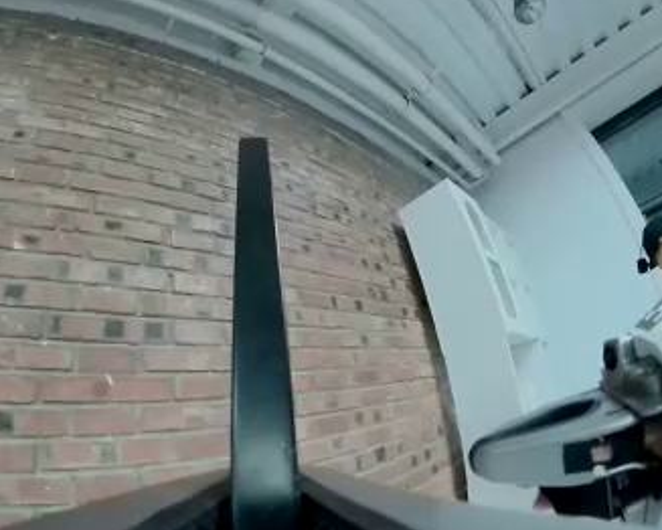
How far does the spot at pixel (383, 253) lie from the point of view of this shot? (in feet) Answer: 4.3
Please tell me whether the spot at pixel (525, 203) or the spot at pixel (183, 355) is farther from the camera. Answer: spot at pixel (525, 203)
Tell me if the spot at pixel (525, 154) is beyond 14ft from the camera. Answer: No.
